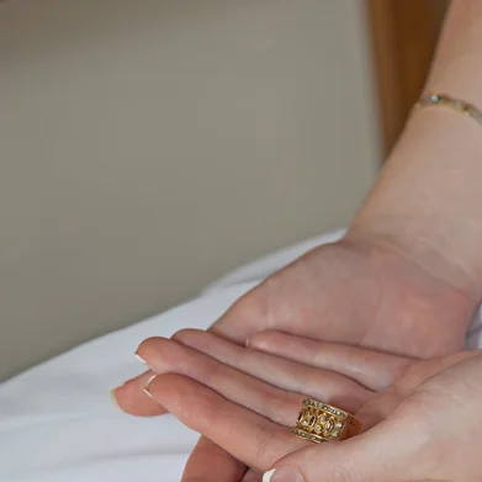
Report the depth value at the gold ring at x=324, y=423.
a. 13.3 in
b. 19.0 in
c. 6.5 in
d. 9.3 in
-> b
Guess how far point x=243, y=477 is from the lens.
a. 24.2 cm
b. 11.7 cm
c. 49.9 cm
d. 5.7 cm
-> c
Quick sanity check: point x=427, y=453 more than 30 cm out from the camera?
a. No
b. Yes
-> b
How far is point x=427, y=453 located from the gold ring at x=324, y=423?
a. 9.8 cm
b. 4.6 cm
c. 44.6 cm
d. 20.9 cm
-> b
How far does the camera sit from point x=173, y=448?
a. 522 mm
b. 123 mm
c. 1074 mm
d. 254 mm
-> a
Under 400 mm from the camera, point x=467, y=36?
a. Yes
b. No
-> b
